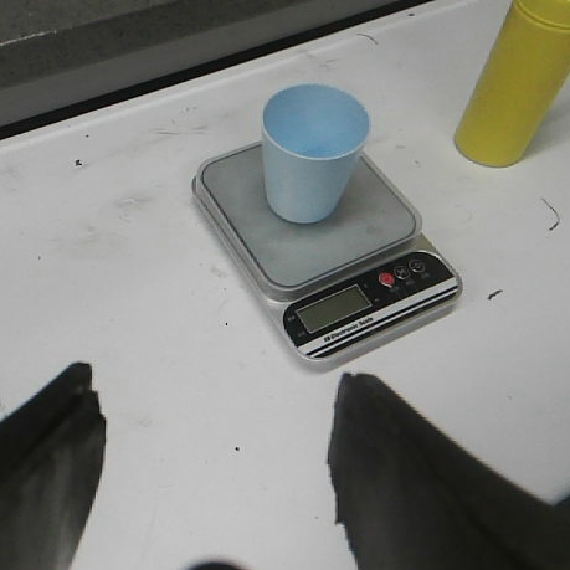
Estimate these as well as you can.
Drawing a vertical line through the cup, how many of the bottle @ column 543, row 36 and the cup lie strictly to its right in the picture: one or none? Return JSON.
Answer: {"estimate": "one"}
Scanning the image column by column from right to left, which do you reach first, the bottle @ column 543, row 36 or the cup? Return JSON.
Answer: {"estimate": "the bottle"}
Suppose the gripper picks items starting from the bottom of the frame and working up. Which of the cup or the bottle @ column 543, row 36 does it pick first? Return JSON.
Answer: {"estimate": "the cup"}
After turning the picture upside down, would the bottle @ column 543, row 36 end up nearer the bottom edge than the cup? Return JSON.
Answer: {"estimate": "yes"}
